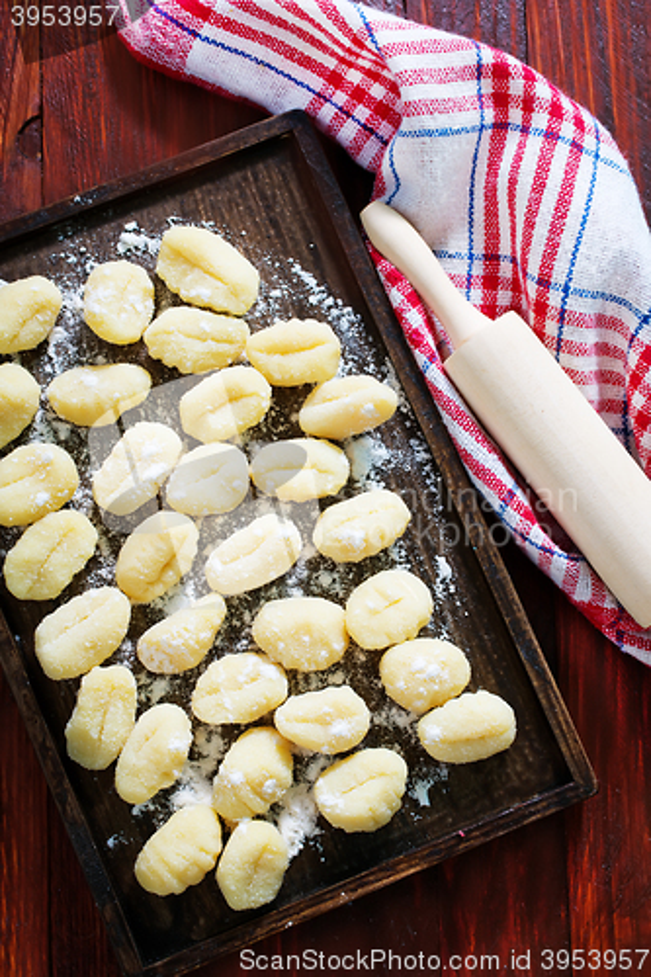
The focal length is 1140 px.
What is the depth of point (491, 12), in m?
0.420
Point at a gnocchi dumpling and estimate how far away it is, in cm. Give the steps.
Position in the image: (102, 716)
Edge pixels: (86, 768), (118, 665)
Span in the image = √((118 − 86)² + (768 − 665)²) = 108 px
True span ≈ 3.6 cm
Distance from the camera = focal length × true span / span in the image = 1140 × 3.6 / 108 = 38.0 cm
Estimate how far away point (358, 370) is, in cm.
40.4
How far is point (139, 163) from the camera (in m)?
0.417
